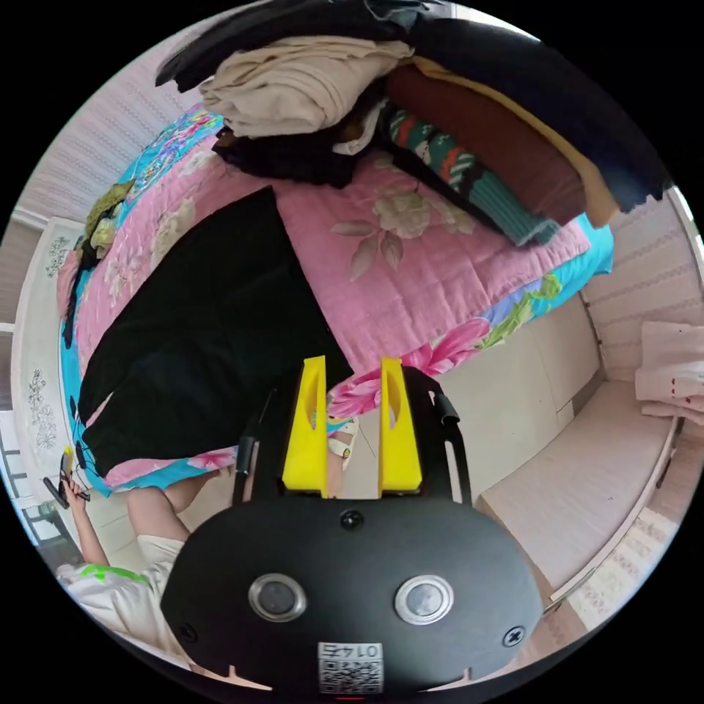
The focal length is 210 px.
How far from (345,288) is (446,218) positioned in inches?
6.20

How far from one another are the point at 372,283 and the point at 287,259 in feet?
0.353

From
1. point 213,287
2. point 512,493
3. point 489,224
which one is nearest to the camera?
point 489,224

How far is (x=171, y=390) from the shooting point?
24.3cm

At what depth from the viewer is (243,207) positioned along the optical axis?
0.238m

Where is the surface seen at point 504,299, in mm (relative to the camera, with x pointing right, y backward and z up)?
(187, -201, 72)

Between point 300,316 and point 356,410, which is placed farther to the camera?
point 356,410

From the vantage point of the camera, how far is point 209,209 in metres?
0.256

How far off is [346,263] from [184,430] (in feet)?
1.086

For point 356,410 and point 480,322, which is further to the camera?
point 356,410

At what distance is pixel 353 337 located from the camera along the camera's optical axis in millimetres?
218

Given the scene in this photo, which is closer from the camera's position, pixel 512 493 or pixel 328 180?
pixel 328 180

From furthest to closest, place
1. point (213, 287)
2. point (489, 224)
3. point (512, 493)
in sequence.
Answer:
point (512, 493) > point (213, 287) > point (489, 224)

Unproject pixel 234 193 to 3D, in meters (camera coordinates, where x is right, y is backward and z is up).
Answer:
(-0.196, -0.250, 0.283)

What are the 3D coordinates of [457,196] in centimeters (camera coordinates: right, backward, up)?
(13.8, -19.2, 20.7)

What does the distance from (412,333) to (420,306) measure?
0.102ft

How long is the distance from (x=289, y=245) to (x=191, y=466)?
423mm

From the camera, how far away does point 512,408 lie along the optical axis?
0.703 meters

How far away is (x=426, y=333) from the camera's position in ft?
0.714

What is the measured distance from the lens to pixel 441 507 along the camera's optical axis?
45mm

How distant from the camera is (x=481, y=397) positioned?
721 mm

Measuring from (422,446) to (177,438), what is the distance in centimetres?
36.5

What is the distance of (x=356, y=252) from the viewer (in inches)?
8.43
